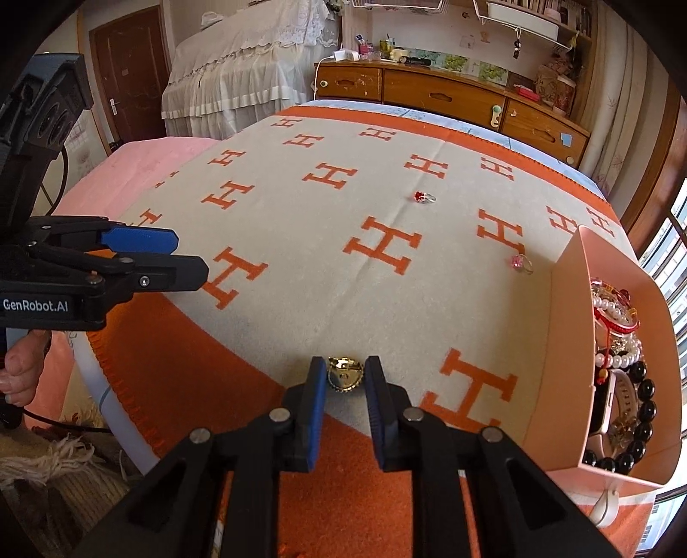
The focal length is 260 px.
Is the surface at (x=196, y=317) more remote from the camera than the surface at (x=312, y=475)? Write 1 for yes and 0 for no. Answer: 1
What's the camera depth reading for the surface at (x=171, y=417) in inches? Answer in a sentence. Answer: The distance from the camera to the surface at (x=171, y=417) is 4.4 inches.
Please give distance of the surface at (x=363, y=293) from the surface at (x=171, y=417). Answer in inches. Answer in a sentence. Answer: The actual distance between the surface at (x=363, y=293) and the surface at (x=171, y=417) is close to 5.4 inches.
the depth at the surface at (x=347, y=244) in inches? Answer in a sentence. Answer: From where the picture was taken, the surface at (x=347, y=244) is about 7.3 inches away.
What's the range from the camera to the surface at (x=207, y=298) in inches? Answer in a sentence. Answer: The surface at (x=207, y=298) appears at a camera distance of 6.3 inches.
Can you tell how far the surface at (x=241, y=280) is from the camera in inches? Answer in a sentence. Answer: Seen from the camera, the surface at (x=241, y=280) lies at a depth of 6.6 inches.
